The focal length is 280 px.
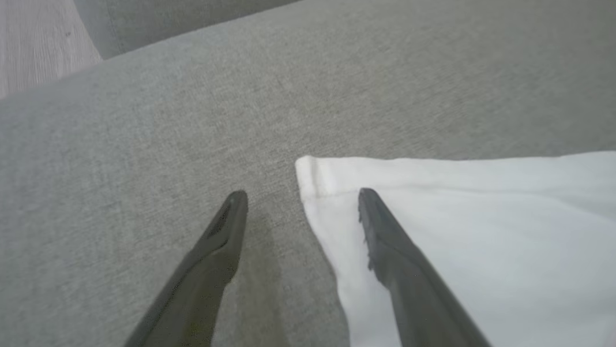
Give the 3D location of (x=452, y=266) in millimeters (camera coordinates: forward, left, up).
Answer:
(100, -52, -33)

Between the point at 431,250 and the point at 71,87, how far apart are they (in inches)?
6.77

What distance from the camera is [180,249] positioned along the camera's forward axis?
96mm

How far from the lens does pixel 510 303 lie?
0.311ft

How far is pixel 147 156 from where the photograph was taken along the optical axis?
0.357ft

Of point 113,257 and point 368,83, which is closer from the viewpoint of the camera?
point 113,257

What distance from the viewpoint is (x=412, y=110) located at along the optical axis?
12.2 cm

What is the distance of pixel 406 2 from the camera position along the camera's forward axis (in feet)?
0.51

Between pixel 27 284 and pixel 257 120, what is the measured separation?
100 mm

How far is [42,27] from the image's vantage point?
1.870 ft

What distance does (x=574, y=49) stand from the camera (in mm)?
141

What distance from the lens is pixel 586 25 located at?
0.15m

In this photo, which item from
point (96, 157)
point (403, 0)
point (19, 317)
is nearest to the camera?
point (19, 317)

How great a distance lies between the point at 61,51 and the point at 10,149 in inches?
25.25

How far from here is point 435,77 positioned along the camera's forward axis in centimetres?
13.0

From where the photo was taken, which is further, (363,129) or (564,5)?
(564,5)

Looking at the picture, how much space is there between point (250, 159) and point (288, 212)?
0.03m

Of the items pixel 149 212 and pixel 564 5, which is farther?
pixel 564 5

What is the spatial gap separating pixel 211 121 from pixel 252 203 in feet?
0.13

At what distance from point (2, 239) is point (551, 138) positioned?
0.22m

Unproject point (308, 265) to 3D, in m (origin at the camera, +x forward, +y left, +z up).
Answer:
(0.097, 0.000, -0.032)

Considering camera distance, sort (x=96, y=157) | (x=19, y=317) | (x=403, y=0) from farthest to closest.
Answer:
(x=403, y=0)
(x=96, y=157)
(x=19, y=317)

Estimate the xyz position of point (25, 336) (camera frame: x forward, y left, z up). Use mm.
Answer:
(84, 91, -53)
